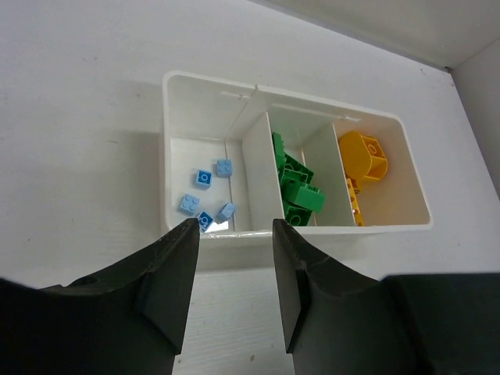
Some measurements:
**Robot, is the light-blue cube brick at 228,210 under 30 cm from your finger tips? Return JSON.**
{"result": true}

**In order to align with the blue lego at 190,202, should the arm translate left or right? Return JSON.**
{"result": "left"}

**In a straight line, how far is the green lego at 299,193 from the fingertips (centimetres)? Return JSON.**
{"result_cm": 16.3}

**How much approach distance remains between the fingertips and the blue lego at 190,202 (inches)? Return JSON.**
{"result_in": 4.1}

